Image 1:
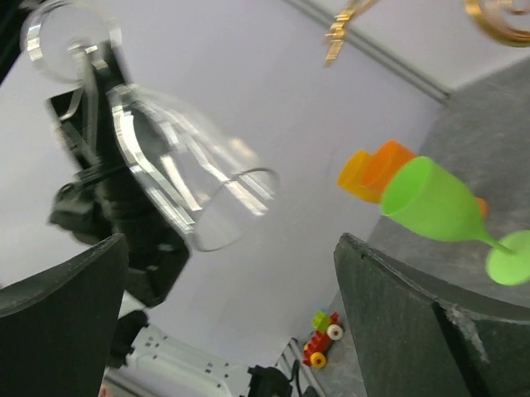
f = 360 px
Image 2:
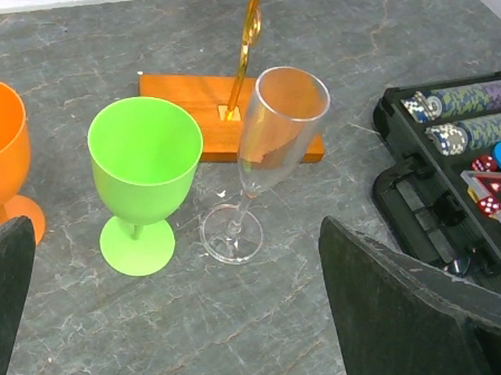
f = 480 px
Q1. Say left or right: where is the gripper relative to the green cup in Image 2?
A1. right

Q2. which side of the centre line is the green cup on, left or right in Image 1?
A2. right

